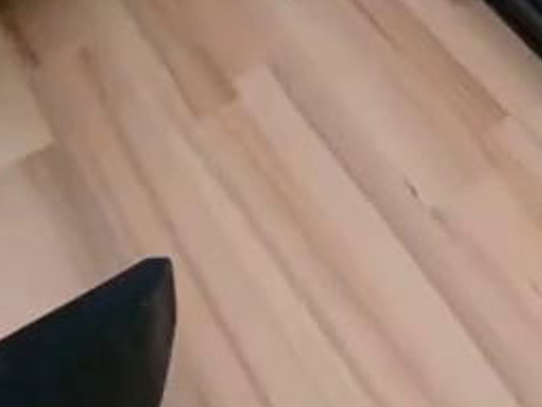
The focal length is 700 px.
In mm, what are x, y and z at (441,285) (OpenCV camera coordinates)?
(84, 39, 336)

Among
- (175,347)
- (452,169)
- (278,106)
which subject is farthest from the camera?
(278,106)

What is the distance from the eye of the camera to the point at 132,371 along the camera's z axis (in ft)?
0.298

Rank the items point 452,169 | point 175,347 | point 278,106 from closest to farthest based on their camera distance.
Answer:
point 175,347 → point 452,169 → point 278,106

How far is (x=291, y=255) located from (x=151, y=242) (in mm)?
71

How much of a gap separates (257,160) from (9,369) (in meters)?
0.304

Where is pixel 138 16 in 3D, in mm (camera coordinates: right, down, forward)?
(-78, -112, 420)

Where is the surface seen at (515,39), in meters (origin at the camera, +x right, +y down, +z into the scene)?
(0.143, -0.095, 0.392)

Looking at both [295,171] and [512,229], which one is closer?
[512,229]

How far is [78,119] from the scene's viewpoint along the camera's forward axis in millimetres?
393

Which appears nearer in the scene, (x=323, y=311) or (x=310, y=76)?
(x=323, y=311)

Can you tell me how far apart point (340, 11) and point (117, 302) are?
1.147 ft

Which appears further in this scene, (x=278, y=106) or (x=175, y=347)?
(x=278, y=106)

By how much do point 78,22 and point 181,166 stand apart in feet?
0.396

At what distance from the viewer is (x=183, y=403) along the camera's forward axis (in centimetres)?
32.5

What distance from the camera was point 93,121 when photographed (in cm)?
39.2

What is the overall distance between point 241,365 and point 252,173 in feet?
0.325

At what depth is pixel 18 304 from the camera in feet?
1.152

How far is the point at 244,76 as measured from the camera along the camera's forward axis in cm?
39.6

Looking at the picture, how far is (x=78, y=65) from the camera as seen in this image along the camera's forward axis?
1.341 ft

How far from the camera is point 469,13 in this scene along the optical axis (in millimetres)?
402

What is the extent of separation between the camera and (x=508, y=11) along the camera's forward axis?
0.393 metres

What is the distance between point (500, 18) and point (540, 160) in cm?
9.6
